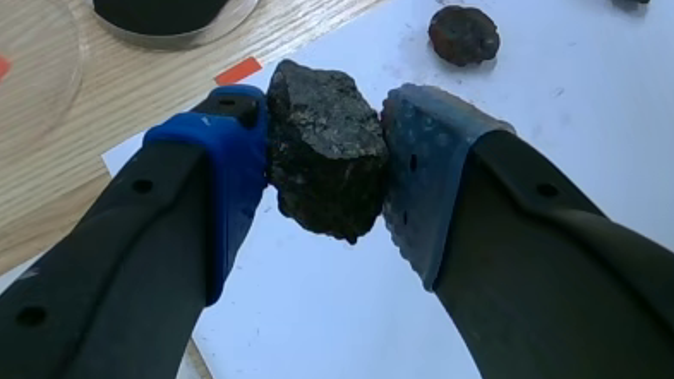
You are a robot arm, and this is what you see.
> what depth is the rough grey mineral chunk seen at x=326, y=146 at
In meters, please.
0.136 m.
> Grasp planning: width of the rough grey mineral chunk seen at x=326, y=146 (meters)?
0.024 m.
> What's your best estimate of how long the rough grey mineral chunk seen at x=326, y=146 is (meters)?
0.036 m.
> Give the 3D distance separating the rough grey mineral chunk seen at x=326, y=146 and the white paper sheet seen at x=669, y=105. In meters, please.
0.206 m.
